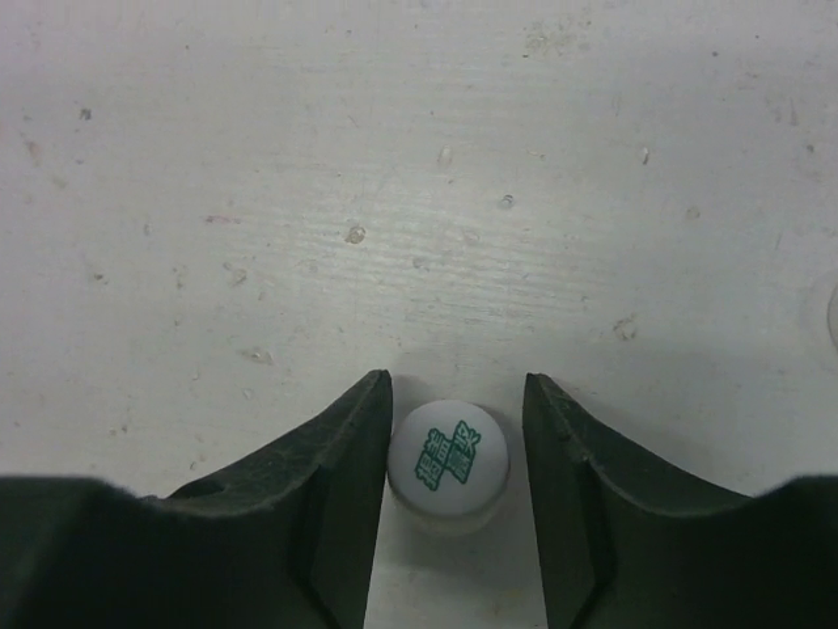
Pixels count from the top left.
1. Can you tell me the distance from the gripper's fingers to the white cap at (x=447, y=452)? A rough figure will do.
0.02 m
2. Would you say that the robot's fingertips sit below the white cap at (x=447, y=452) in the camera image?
no
